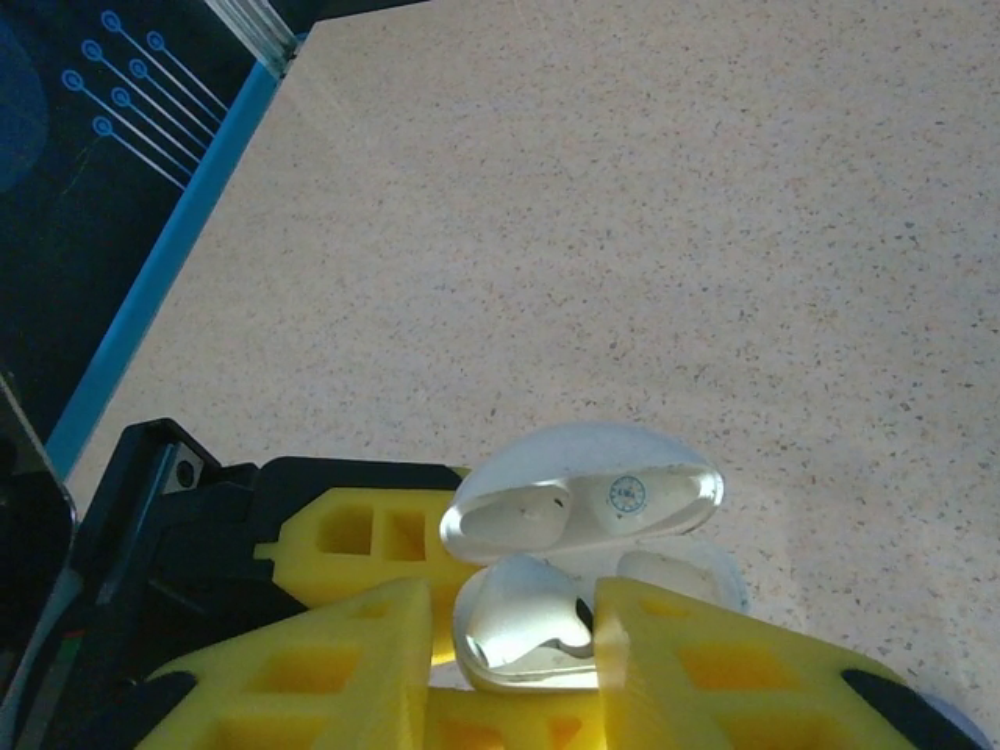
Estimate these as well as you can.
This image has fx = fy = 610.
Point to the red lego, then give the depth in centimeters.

Can't see any red lego.

